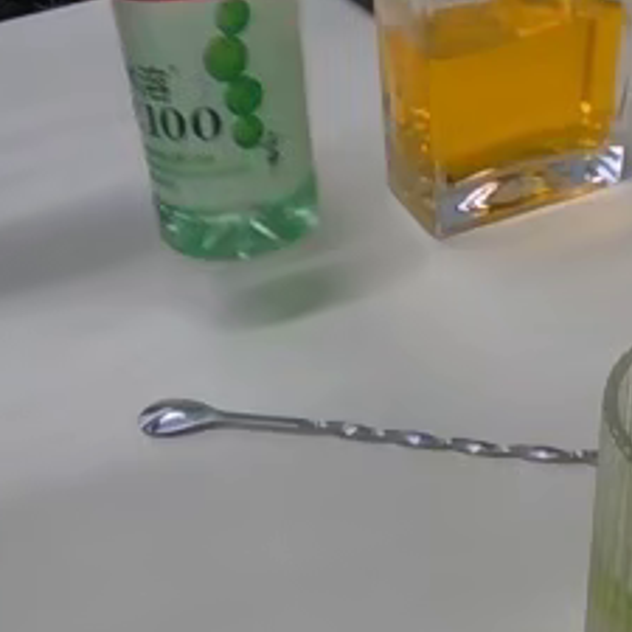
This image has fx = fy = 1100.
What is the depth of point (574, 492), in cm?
35.2
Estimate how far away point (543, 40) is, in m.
0.42
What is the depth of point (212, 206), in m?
0.43
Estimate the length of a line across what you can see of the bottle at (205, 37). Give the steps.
True size ~ 6.4 cm
Opposite edges: (124, 56), (296, 17)
Apparent size = sqrt((296 - 124)**2 + (56 - 17)**2) = 176 px
